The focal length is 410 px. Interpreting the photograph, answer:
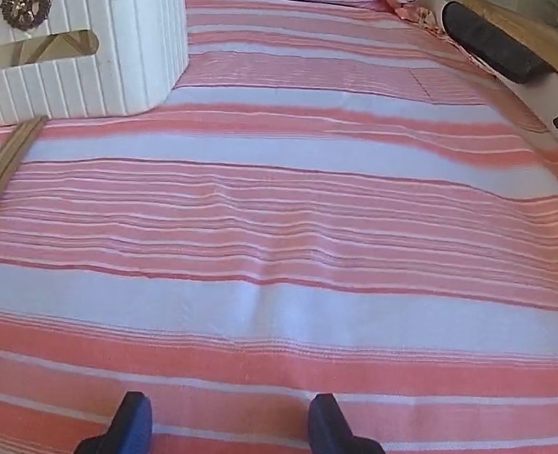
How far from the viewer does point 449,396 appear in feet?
0.41

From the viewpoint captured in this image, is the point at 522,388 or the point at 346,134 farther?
the point at 346,134

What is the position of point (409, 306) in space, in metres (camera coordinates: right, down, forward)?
(0.052, 0.030, 0.155)

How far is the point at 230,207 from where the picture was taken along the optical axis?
0.19 m

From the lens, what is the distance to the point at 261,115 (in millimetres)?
263

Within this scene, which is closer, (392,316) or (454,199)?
(392,316)

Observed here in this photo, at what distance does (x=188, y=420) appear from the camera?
0.11 meters

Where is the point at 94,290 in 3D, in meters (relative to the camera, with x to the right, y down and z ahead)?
(-0.073, 0.024, 0.149)

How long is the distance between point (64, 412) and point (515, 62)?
430 mm

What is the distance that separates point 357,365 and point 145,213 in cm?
11.7

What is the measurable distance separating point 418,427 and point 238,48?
353 mm

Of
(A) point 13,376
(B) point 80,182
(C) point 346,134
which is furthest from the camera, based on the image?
(C) point 346,134

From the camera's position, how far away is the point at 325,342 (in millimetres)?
140

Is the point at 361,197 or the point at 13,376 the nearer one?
the point at 13,376

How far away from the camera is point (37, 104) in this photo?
25.1cm

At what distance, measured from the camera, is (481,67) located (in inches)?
16.15

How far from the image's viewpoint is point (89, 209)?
18.7cm

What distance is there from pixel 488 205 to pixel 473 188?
0.049ft

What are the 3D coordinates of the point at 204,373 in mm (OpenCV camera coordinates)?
(-24, 48, 127)

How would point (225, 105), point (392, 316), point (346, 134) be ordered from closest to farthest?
point (392, 316), point (346, 134), point (225, 105)

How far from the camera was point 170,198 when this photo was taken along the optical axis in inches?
7.66

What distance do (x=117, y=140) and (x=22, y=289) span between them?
0.386 ft

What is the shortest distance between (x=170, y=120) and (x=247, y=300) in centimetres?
14.8
